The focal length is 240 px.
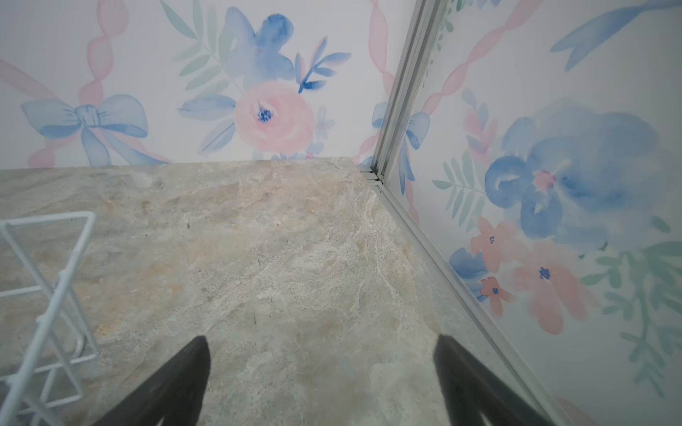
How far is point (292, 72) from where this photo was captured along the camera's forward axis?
1.306ft

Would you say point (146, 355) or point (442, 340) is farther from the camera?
point (146, 355)

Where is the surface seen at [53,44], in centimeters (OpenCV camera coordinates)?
(-33.7, -19.9, 30.0)

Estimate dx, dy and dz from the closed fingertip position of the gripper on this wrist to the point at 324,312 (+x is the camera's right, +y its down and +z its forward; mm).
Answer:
(3, 52, 168)

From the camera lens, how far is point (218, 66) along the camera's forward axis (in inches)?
14.36

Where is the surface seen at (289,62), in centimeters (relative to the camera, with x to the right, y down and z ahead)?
(-5.4, -22.9, 38.8)

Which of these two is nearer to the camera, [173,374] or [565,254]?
[173,374]

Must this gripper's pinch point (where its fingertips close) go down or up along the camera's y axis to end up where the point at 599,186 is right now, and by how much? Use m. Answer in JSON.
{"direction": "up", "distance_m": 0.074}

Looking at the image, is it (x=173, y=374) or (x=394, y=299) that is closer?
(x=173, y=374)

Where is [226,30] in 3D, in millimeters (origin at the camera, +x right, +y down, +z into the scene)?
(-136, -245, 343)

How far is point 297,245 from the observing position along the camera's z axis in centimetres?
32.7

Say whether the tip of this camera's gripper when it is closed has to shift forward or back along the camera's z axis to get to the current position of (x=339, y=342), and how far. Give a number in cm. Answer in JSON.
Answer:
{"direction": "forward", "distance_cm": 14.8}

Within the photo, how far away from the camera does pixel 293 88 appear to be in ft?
1.357

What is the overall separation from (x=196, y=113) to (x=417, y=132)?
1.278ft

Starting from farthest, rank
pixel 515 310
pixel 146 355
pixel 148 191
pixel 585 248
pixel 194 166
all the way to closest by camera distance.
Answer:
pixel 194 166 → pixel 148 191 → pixel 515 310 → pixel 585 248 → pixel 146 355

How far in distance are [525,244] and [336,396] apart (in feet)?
0.898

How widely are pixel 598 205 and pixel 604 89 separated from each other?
0.326ft

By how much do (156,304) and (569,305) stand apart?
43.3 centimetres

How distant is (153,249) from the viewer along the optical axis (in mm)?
291

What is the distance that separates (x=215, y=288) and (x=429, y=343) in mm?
239

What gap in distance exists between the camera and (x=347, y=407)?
204mm

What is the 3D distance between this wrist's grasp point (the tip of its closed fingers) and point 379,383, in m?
0.168

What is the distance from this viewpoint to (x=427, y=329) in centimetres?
26.4

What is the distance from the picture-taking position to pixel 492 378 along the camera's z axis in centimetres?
6.8

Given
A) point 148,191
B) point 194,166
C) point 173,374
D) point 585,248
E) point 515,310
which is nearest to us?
point 173,374

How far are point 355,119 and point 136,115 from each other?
1.218 ft

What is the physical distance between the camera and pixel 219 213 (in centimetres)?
35.1
